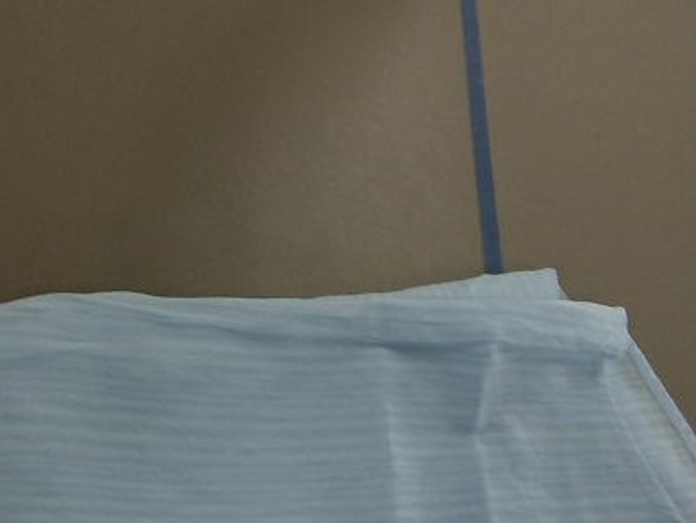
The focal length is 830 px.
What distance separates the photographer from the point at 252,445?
32.2 centimetres

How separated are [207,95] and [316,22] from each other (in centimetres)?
7.9

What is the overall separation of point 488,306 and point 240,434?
0.131 metres

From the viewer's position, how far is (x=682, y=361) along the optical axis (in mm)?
425

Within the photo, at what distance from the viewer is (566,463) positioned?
370mm

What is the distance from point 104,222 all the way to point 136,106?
60 millimetres

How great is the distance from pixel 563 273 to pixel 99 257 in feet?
0.730

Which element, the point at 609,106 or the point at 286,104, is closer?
the point at 286,104

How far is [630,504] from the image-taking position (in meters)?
0.374

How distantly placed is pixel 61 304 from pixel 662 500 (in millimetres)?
270

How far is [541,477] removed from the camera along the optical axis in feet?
1.191

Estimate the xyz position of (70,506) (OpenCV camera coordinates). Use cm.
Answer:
(-9.7, 8.6, 28.8)

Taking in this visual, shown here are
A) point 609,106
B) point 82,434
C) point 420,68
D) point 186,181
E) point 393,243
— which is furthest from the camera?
point 609,106

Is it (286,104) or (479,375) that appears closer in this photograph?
(479,375)

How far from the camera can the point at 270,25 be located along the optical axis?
0.409 metres

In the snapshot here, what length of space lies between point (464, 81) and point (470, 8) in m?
0.052

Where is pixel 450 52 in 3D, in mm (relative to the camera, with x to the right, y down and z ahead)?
(55, -112, 447)

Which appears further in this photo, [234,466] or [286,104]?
[286,104]

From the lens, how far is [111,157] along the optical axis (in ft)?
1.147

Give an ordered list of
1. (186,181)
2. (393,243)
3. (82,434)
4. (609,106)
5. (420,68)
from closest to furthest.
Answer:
(82,434) < (186,181) < (393,243) < (420,68) < (609,106)

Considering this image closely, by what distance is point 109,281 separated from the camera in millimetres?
329

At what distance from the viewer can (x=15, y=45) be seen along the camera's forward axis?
1.154 feet

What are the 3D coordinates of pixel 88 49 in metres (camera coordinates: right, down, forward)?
(-0.118, -0.097, 0.365)
